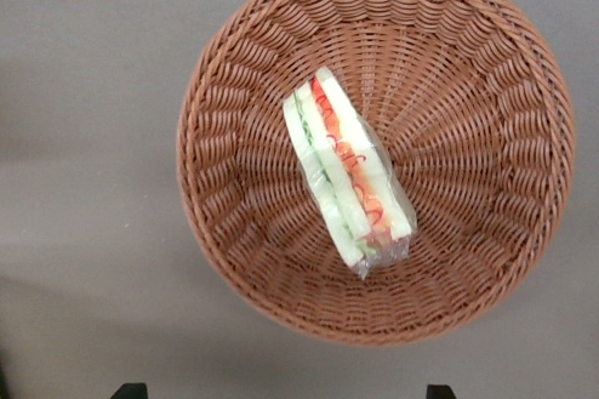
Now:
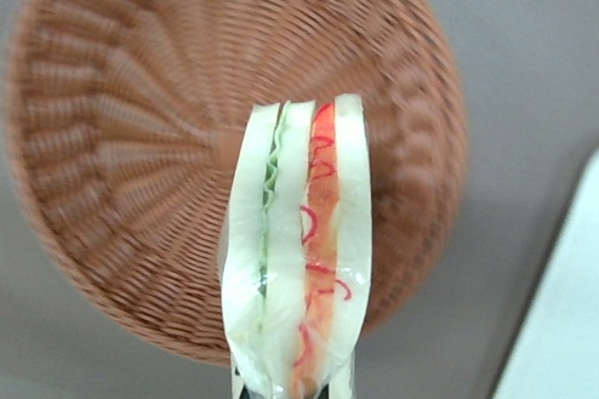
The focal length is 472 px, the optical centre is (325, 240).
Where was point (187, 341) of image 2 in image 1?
[364, 331]
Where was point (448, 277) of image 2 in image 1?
[562, 221]
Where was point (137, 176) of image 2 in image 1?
[283, 208]
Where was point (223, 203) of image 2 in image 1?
hidden
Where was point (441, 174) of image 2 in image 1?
[559, 139]
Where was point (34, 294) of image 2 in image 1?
[206, 330]
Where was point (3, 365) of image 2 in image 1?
[190, 397]
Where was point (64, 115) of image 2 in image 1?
[219, 175]
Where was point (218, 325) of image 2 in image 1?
[384, 312]
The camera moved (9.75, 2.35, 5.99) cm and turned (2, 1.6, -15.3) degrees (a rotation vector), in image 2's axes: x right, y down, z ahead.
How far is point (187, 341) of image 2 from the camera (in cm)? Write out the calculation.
In image 1: (364, 331)
Lens distortion: small
Without the rotation = (364, 331) rotated by (-2, -1.6, 15.3) degrees = (323, 353)
Disparity in x = 323 - 187 = 136 px
Pixels from centre = 323 - 325 = -2 px
Depth = (focal length * move right - pixels from centre * move ahead) / disparity = (472 * 9.75 - (-2) * 5.99) / 136 = (4602 - (-11.98)) / 136 = 4613.98 / 136 = 33.9 cm
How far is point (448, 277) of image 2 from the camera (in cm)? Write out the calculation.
In image 1: (562, 221)
Lens distortion: small
Without the rotation = (562, 221) rotated by (-2, -1.6, 15.3) degrees = (541, 298)
Disparity in x = 541 - 448 = 93 px
Pixels from centre = 541 - 325 = 216 px
Depth = (focal length * move right - pixels from centre * move ahead) / disparity = (472 * 9.75 - 216 * 5.99) / 93 = (4602 - 1293.84) / 93 = 3308.16 / 93 = 35.6 cm
